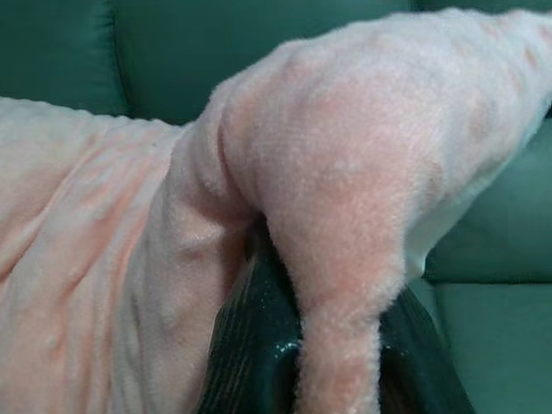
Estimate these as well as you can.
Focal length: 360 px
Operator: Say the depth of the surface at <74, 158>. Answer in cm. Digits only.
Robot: 16.7
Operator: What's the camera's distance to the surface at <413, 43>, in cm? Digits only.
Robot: 8.4
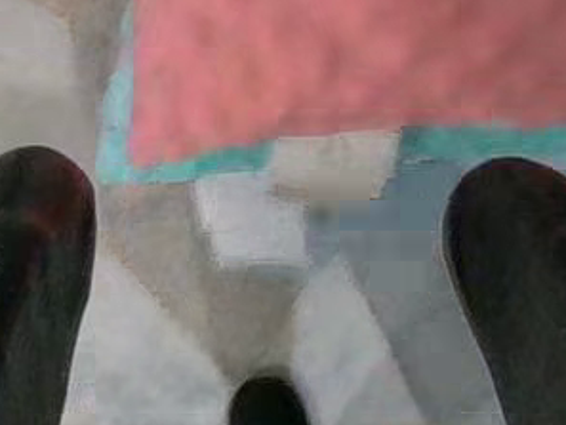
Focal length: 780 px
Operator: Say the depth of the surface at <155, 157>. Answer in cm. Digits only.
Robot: 27.3
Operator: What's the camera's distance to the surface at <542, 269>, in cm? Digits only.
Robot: 8.3
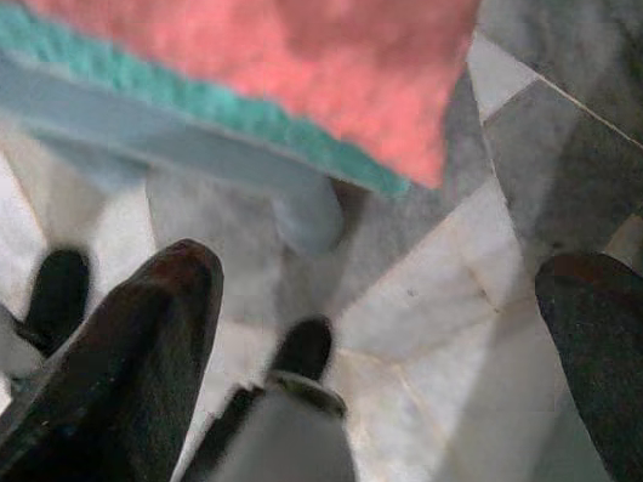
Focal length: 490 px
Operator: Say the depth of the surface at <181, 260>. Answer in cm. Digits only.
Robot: 8.9
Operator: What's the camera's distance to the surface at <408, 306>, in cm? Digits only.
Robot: 64.7
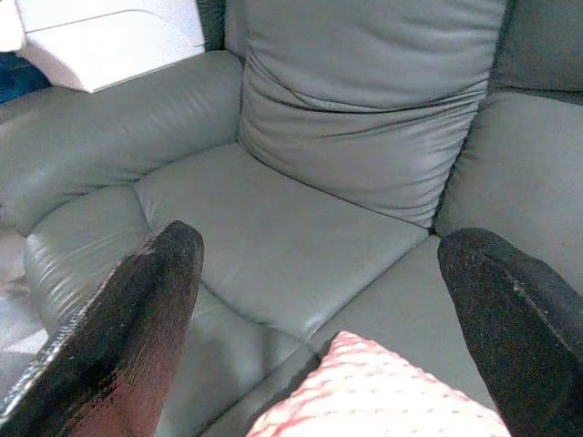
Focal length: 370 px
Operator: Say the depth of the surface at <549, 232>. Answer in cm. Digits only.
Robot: 47.8
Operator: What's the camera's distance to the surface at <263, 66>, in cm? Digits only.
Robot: 75.9
